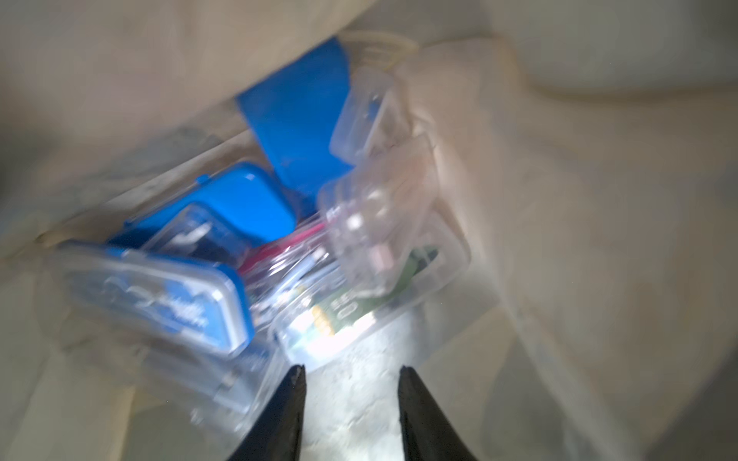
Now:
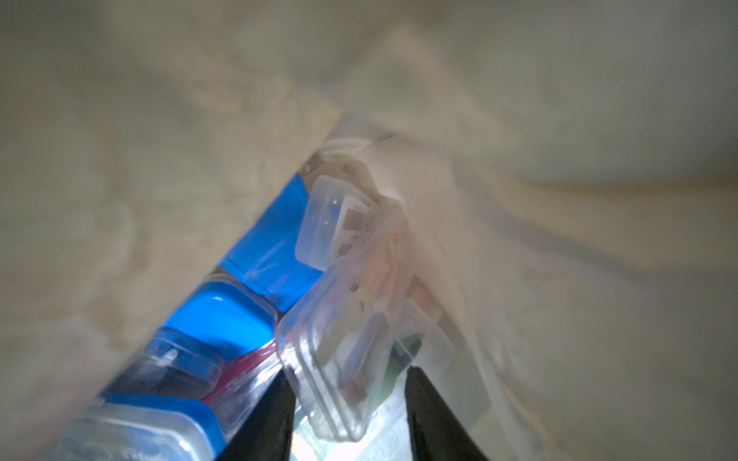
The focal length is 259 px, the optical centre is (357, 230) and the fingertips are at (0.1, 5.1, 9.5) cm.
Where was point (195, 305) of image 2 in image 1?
[228, 180]
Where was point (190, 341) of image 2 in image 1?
[221, 220]
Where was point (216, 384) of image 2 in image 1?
[242, 264]
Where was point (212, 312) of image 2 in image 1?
[243, 192]
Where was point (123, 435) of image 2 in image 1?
[163, 283]
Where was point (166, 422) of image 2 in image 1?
[203, 279]
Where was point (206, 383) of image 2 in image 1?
[235, 261]
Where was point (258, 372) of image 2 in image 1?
[280, 260]
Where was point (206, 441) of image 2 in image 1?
[236, 297]
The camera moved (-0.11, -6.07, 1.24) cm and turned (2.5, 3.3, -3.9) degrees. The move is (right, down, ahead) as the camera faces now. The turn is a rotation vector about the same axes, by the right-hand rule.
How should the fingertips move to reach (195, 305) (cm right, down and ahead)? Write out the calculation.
Same point in image 1: (228, 180)
Lens distortion: small
Without the rotation = (228, 180) rotated by (-2.5, -3.3, 3.9) degrees = (213, 181)
Disparity in y = 181 - 305 = -124 px
Pixels from centre = 181 - 230 = -49 px
Depth = (focal length × move down - pixels from centre × move ahead) / disparity = (259 × (-6.07) - (-49) × 1.24) / (-124) = (-1572.13 - (-60.76)) / (-124) = -1511.37 / (-124) = 12.2 cm
Right of the camera ≈ -7.7 cm
Down from the camera ≈ 3.3 cm
Offset = (right, down, depth) - fingertips = (-7.7, 3.3, 12.2) - (0.1, 5.1, 9.5) = (-7.8, -1.8, 2.7) cm
Between the fingers? no
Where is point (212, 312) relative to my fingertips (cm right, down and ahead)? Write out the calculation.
Same point in image 1: (243, 192)
Lens distortion: small
Without the rotation = (243, 192) rotated by (-2.5, -3.3, 3.9) degrees = (228, 194)
Disparity in y = 194 - 312 = -118 px
Pixels from centre = 194 - 230 = -36 px
Depth = (focal length × move down - pixels from centre × move ahead) / disparity = (259 × (-6.07) - (-36) × 1.24) / (-118) = (-1572.13 - (-44.64)) / (-118) = -1527.49 / (-118) = 12.9 cm
Right of the camera ≈ -7.2 cm
Down from the camera ≈ 3.9 cm
Offset = (right, down, depth) - fingertips = (-7.2, 3.9, 12.9) - (0.1, 5.1, 9.5) = (-7.3, -1.2, 3.4) cm
Between the fingers? no
